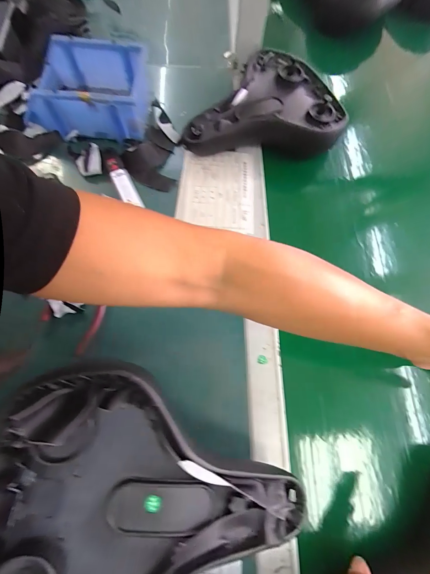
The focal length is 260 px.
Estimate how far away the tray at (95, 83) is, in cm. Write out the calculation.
Opposite edges: (27, 98), (151, 98)
Actual size ≈ 18.6 cm
Size in pixels = 151 - 27 = 124 px
Distance = focal length * actual size / size in pixels = 260 * 18.6 / 124 = 39.0 cm
